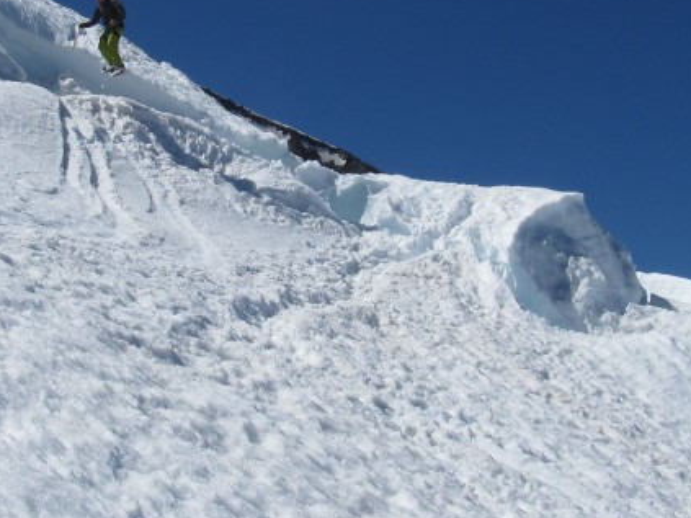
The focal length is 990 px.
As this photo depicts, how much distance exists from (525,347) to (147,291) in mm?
4365

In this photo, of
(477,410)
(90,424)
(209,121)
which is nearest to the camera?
(90,424)

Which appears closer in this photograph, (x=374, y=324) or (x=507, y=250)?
(x=374, y=324)

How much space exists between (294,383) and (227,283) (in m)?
1.98

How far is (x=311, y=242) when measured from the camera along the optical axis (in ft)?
41.0

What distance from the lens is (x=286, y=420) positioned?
23.6 ft

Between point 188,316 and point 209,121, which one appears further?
point 209,121

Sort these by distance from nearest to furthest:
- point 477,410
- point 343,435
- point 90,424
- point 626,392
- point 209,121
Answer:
point 90,424 < point 343,435 < point 477,410 < point 626,392 < point 209,121

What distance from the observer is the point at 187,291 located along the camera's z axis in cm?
884

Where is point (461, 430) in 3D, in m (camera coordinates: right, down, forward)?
(0.91, 1.34, 8.22)

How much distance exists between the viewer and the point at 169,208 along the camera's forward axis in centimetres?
1146

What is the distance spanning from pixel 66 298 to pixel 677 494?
16.9ft

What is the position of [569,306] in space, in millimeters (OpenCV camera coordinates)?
(2646, 526, 12169)

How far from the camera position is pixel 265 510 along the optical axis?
5817mm

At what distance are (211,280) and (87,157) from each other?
3.34m

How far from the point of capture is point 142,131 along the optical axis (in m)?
13.7

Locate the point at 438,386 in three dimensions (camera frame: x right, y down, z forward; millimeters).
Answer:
(810, 1103, 9085)

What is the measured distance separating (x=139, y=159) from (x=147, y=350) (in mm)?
6002

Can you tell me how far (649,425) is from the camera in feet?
32.2

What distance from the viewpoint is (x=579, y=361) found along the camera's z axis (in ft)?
35.5

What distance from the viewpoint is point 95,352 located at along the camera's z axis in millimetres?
6787

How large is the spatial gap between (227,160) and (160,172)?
163 centimetres

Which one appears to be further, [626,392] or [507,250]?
[507,250]
